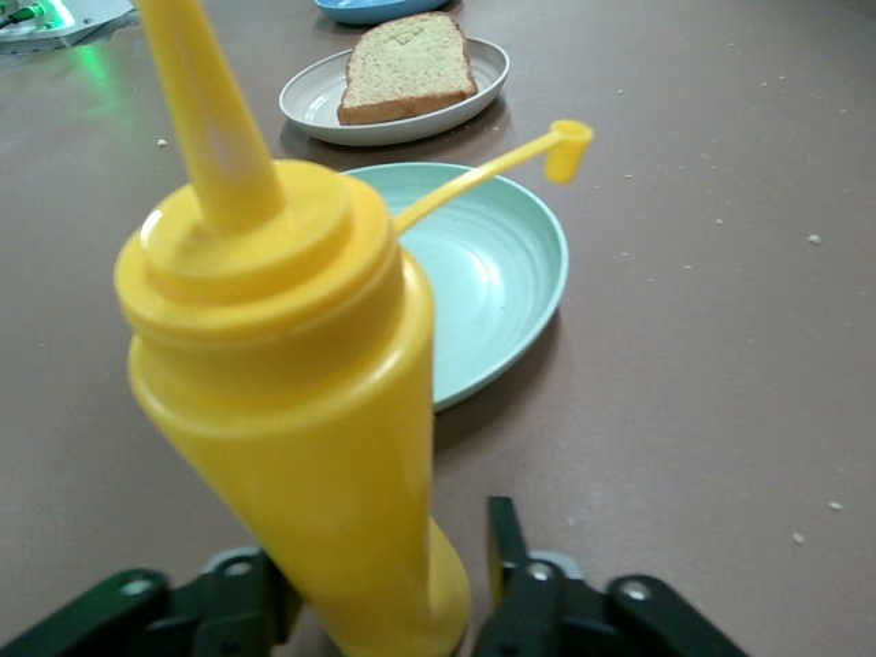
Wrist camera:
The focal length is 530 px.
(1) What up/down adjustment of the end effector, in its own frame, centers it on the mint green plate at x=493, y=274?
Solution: In the gripper frame, the vertical correction needed to align with the mint green plate at x=493, y=274 is 75 millimetres up.
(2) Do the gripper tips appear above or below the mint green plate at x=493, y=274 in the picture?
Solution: In the picture, the gripper tips are below the mint green plate at x=493, y=274.
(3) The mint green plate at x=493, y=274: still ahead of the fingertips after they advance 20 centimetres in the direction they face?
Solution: Nope
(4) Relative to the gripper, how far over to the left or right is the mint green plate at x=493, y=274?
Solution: Measured left/right from the fingertips, the mint green plate at x=493, y=274 sits 39 millimetres right.
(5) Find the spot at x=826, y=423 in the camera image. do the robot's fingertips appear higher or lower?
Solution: The robot's fingertips are lower in the camera image.
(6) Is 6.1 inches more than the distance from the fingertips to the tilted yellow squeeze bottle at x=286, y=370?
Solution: Yep
